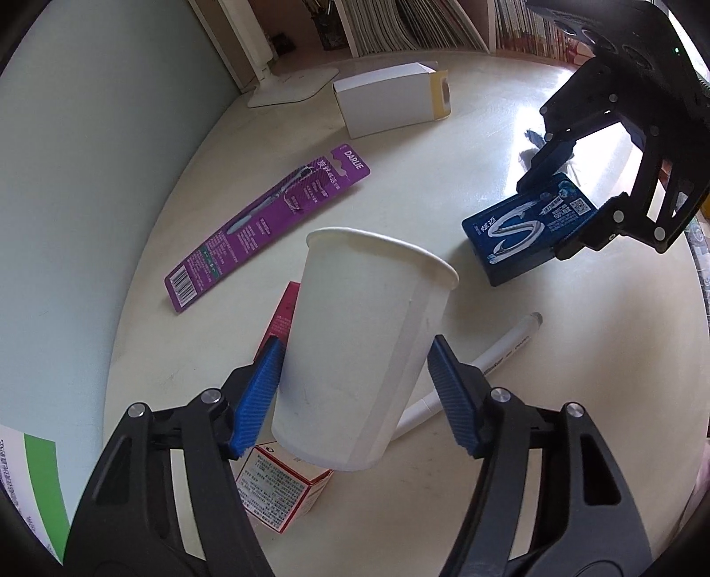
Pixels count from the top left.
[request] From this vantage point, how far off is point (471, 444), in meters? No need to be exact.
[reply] Maybe 0.06 m.
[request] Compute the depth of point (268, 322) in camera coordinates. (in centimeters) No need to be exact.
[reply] It's about 20 cm away.
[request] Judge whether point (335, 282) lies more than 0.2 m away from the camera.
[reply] no
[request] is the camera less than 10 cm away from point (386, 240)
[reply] yes
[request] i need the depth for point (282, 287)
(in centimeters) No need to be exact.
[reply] 21 cm, roughly.
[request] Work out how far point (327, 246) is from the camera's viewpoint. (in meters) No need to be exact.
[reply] Maybe 0.09 m.
